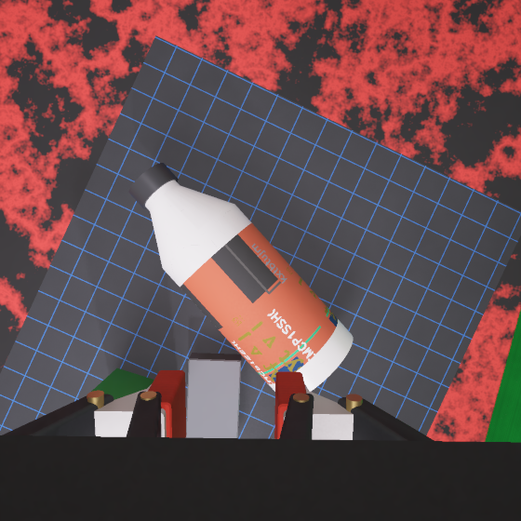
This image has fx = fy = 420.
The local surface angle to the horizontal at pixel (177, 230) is 32 deg.
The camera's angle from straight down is 2 deg.
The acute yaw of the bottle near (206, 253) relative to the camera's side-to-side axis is 48 deg.
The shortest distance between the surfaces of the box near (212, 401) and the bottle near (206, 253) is 0.008 m.
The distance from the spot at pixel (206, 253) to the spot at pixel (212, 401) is 0.113 m.
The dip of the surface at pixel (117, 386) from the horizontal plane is 90 deg.
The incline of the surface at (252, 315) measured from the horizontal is 11 deg.
